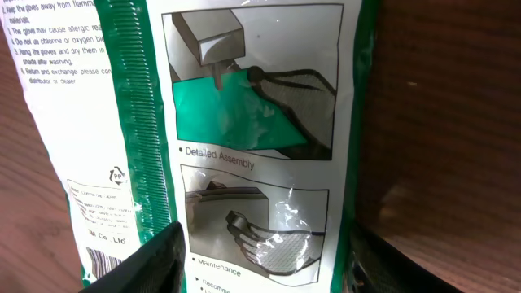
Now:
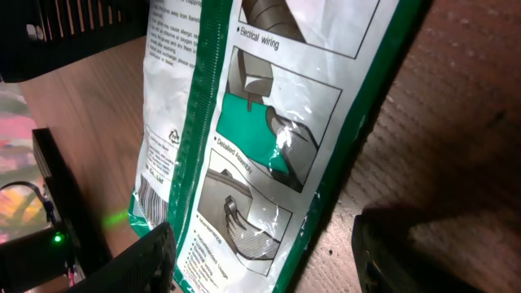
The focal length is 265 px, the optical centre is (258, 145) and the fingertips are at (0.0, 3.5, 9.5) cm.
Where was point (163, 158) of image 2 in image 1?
[112, 211]
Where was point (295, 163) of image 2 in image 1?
[312, 125]
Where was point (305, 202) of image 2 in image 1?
[340, 168]
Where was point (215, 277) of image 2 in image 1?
out of view
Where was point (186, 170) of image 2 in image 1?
[153, 209]
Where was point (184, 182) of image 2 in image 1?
[156, 227]
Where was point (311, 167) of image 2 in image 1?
[334, 120]
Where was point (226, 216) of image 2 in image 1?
[236, 239]
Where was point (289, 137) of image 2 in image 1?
[294, 95]
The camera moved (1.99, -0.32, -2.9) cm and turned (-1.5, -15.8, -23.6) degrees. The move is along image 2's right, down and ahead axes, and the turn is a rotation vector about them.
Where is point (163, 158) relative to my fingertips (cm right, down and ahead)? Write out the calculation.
Match in image 1: (112, 211)
Lens distortion: small
Corrected for the turn = (112, 211) rotated by (1.5, 15.8, 23.6) degrees = (184, 154)
Parallax in x = 184 − 163 = 21 px
Pixels from centre = 184 − 258 = -74 px
Depth = (focal length × move right − pixels from centre × move ahead) / parallax = (265 × 1.99 − (-74) × (-2.9)) / 21 = (527.35 − 214.6) / 21 = 312.75 / 21 = 14.9 cm
Right of the camera = (x − centre x) × depth / focal length = (163 − 258) × 14.9 / 265 = -5.3 cm
Down from the camera = (y − centre y) × depth / focal length = (158 − 145) × 14.9 / 265 = 0.7 cm
Offset = (right, down, depth) − fingertips = (-5.3, 0.7, 14.9) − (0.0, 3.5, 9.5) = (-5.3, -2.8, 5.4) cm
Would the fingertips close on that exact spot? no
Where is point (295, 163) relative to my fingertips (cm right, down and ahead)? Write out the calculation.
Match in image 1: (312, 125)
Lens distortion: small
Corrected for the turn = (312, 125) rotated by (1.5, 15.8, 23.6) degrees = (398, 157)
Parallax in x = 398 − 295 = 103 px
Pixels from centre = 398 − 258 = 140 px
Depth = (focal length × move right − pixels from centre × move ahead) / parallax = (265 × 1.99 − 140 × (-2.9)) / 103 = (527.35 − (-406)) / 103 = 933.35 / 103 = 9.1 cm
Right of the camera = (x − centre x) × depth / focal length = (295 − 258) × 9.1 / 265 = 1.3 cm
Down from the camera = (y − centre y) × depth / focal length = (163 − 145) × 9.1 / 265 = 0.6 cm
Offset = (right, down, depth) − fingertips = (1.3, 0.6, 9.1) − (0.0, 3.5, 9.5) = (1.3, -2.9, -0.4) cm
Would the fingertips close on that exact spot? no
